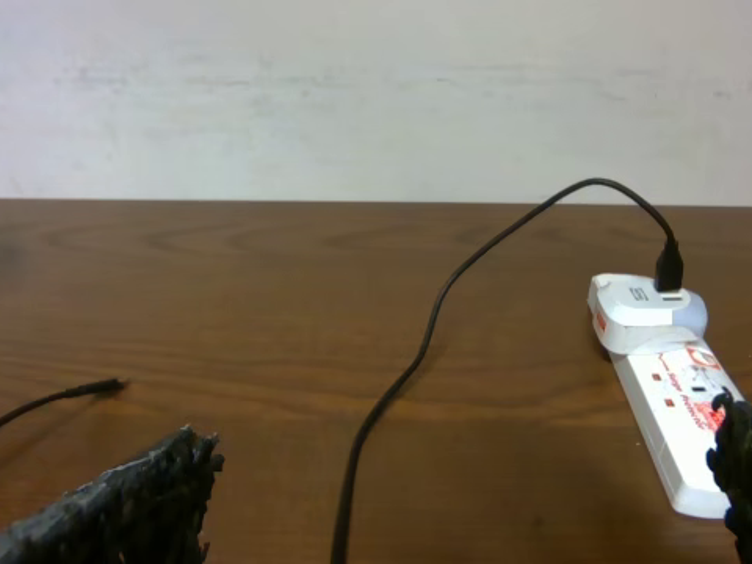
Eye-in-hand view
The approach-axis offset between the TCP and the white adapter at 649,323 is 213 mm.
With the gripper as reference, the white adapter at 649,323 sits to the right.
